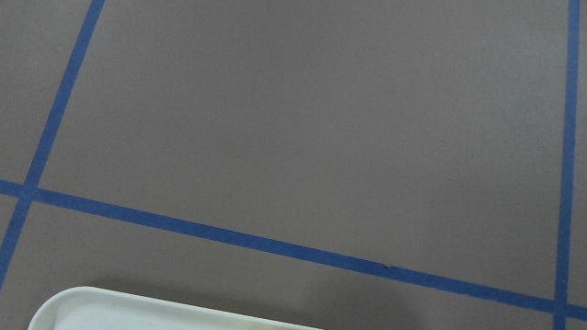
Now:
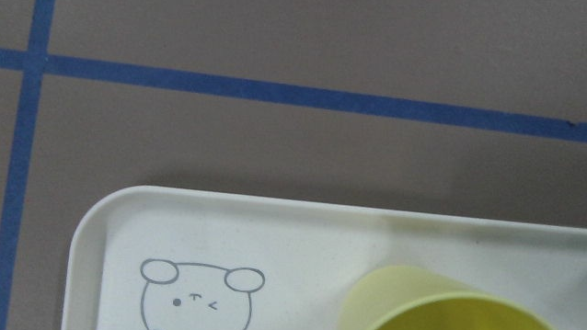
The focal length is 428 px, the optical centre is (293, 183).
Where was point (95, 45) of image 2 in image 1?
[72, 188]
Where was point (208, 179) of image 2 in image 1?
[134, 285]
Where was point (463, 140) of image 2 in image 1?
[313, 271]
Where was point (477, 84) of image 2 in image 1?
[325, 234]
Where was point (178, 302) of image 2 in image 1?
out of view
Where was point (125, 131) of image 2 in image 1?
[82, 247]
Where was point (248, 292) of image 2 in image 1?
out of view
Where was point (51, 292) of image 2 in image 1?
out of view
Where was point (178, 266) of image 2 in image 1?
out of view
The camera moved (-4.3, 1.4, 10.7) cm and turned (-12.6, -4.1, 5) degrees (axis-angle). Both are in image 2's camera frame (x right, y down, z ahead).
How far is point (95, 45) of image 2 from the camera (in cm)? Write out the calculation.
In image 1: (72, 188)
Lens distortion: small
Without the rotation = (72, 188) rotated by (12.6, 4.1, -5) degrees = (103, 112)
Shift in y = 112 - 45 = 67 px
Pixels from centre = 112 - 183 = -71 px
Depth = (focal length * move down - pixels from centre * move ahead) / shift = (428 * 1.4 - (-71) * 10.7) / 67 = (599.2 - (-759.7)) / 67 = 1358.9 / 67 = 20.3 cm
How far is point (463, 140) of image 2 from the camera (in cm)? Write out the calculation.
In image 1: (313, 271)
Lens distortion: small
Without the rotation = (313, 271) rotated by (12.6, 4.1, -5) degrees = (347, 173)
Shift in x = 347 - 463 = -116 px
Pixels from centre = 347 - 293 = 54 px
Depth = (focal length * move right - pixels from centre * move ahead) / shift = (428 * (-4.3) - 54 * 10.7) / (-116) = (-1840.4 - 577.8) / (-116) = -2418.2 / (-116) = 20.8 cm
